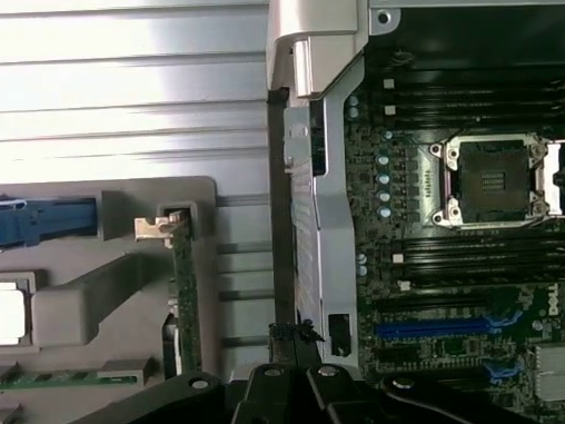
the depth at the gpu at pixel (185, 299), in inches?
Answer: 11.7 in
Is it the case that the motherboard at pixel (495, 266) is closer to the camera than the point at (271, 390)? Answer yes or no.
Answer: no
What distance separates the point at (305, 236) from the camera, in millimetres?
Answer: 253 mm
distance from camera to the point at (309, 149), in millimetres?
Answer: 213 mm
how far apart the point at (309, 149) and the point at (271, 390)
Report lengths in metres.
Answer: 0.136 m
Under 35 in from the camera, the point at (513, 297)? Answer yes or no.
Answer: yes
